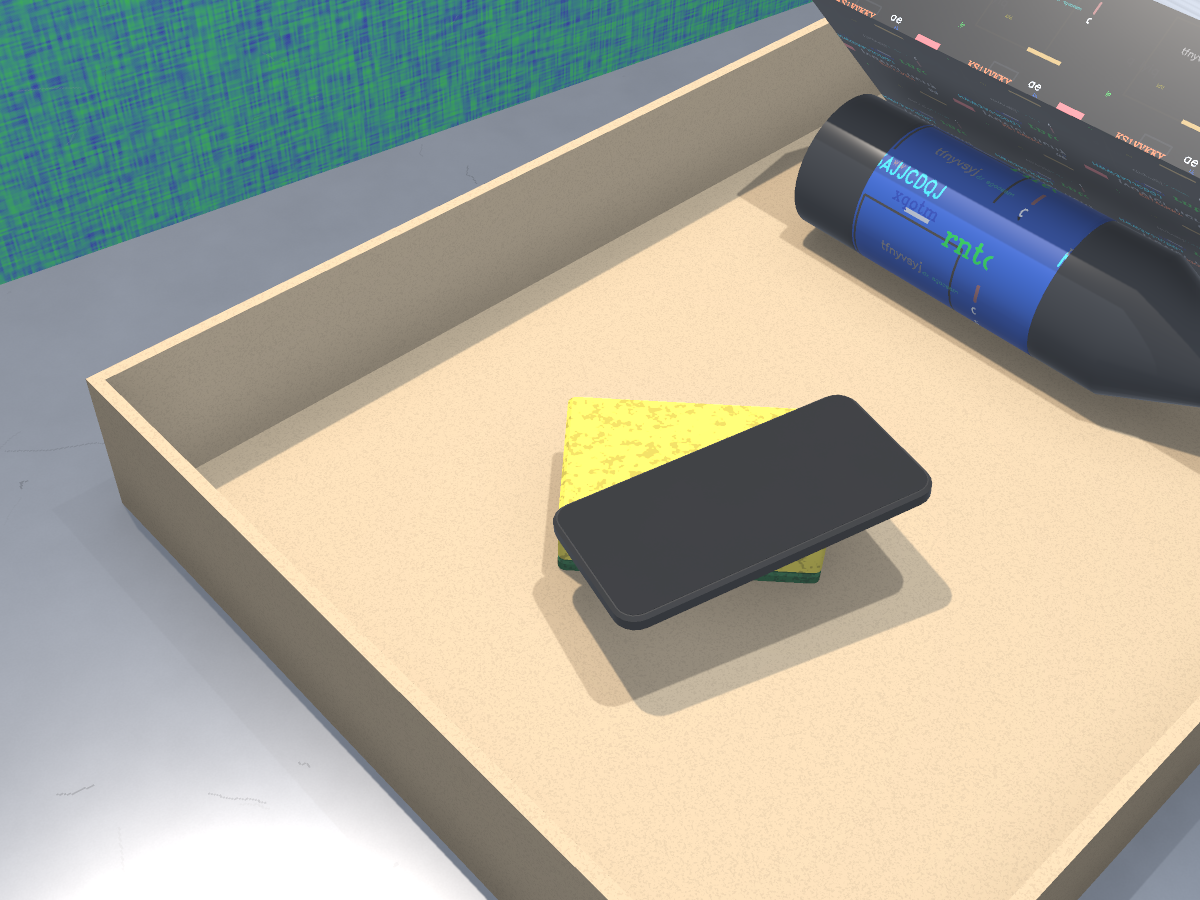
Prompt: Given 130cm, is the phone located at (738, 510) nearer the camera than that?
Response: Yes

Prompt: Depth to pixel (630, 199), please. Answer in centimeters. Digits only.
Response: 78.0

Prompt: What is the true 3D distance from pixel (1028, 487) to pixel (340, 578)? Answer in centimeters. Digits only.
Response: 31.5

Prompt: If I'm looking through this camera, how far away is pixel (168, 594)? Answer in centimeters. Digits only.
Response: 60.9

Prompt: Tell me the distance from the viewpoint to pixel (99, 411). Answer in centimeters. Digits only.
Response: 60.0

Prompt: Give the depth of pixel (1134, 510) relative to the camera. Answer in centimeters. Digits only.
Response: 65.8

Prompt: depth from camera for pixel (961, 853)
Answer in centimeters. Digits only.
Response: 53.2

